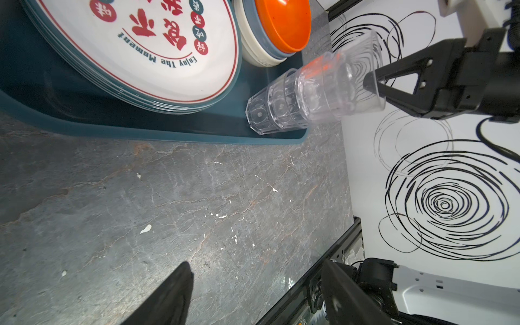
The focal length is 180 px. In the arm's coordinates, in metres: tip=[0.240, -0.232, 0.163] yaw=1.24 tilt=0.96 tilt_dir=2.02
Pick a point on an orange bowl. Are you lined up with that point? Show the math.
Orange bowl: pixel (286, 19)
Going straight down, the gripper lands at: (155, 230)
Offset right in the picture ≈ 0.143 m
Offset up in the picture ≈ 0.294 m
Picture right, in the arm's axes = (cos(yaw), sin(yaw)) = (cos(1.24), sin(1.24)) = (0.325, 0.946)
Picture up, in the arm's axes = (-sin(yaw), cos(yaw)) = (-0.946, 0.325)
Move = offset right × picture right + offset up × picture up = 0.143 × (0.325, 0.946) + 0.294 × (-0.946, 0.325) = (-0.232, 0.231) m
Target = tip + move = (0.240, -0.232) + (-0.232, 0.231) = (0.008, -0.001) m
Length of the move = √((-0.232)² + 0.231²) = 0.327 m
Lined up (within 0.02 m)? 0.327 ≥ 0.02, so no
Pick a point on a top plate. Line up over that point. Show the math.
Top plate: pixel (163, 48)
Going straight down, the gripper lands at: (155, 230)
Offset right in the picture ≈ -0.015 m, ignoring height (the point only appears right of the landing spot because of the viewpoint)
Offset up in the picture ≈ 0.184 m
Picture right, in the arm's axes = (cos(yaw), sin(yaw)) = (cos(1.24), sin(1.24)) = (0.325, 0.946)
Picture up, in the arm's axes = (-sin(yaw), cos(yaw)) = (-0.946, 0.325)
Move = offset right × picture right + offset up × picture up = -0.015 × (0.325, 0.946) + 0.184 × (-0.946, 0.325) = (-0.179, 0.046) m
Target = tip + move = (0.240, -0.232) + (-0.179, 0.046) = (0.061, -0.186) m
Length of the move = √((-0.179)² + 0.046²) = 0.185 m
Lined up to begin with (within 0.02 m)? 0.185 ≥ 0.02, so no
